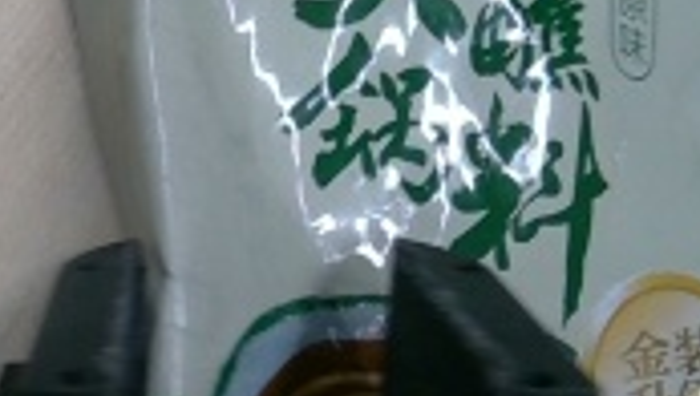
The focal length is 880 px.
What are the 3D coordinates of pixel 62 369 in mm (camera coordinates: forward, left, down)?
(71, 24, 15)

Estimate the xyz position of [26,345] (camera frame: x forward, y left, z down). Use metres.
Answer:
(0.106, 0.041, 0.019)

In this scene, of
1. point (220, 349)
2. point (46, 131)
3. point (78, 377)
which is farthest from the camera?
point (46, 131)

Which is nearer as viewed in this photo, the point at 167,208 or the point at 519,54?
the point at 167,208

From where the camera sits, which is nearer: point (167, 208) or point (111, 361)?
point (111, 361)

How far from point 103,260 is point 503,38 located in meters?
0.063

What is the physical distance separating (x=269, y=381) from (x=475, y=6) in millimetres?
58

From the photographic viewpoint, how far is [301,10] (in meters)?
0.103

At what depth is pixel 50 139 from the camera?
0.389 ft

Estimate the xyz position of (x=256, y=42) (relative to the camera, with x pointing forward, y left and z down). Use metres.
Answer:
(0.100, 0.011, -0.017)

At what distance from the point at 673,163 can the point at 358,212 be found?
2.39 inches

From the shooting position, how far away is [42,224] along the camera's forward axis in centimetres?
11.4

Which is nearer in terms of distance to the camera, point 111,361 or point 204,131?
point 111,361

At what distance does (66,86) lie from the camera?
0.122 m

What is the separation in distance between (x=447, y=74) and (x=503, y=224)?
18 mm

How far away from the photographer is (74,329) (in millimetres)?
77

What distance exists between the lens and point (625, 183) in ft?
0.439

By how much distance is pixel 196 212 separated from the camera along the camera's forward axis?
94 millimetres

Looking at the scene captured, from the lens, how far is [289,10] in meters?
0.102

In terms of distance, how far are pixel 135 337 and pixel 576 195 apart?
66 mm

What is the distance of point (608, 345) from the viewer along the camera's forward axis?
11.4 cm

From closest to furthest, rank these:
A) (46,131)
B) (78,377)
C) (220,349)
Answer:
(78,377) → (220,349) → (46,131)

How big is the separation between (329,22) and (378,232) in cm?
2.5
